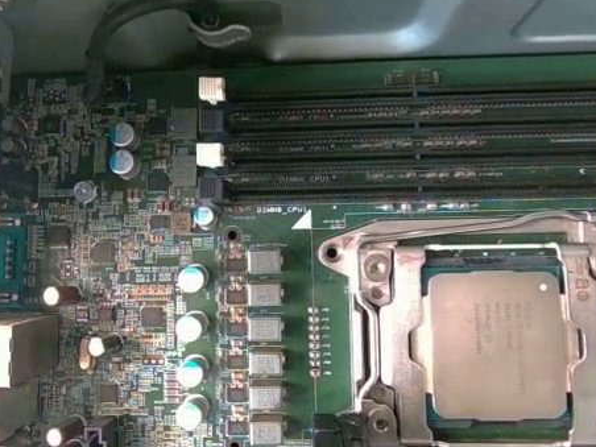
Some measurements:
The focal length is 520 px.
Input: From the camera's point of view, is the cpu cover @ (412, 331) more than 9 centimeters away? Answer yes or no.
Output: Yes.
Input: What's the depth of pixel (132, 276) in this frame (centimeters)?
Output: It's roughly 16.8 centimeters from the lens.
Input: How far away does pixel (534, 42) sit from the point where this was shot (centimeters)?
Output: Roughly 16.5 centimeters from the viewpoint.
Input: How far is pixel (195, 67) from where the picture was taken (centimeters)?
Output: 17.3 centimeters, roughly.
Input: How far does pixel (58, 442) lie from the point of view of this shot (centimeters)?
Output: Close to 15.4 centimeters.
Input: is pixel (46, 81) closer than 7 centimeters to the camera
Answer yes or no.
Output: No.
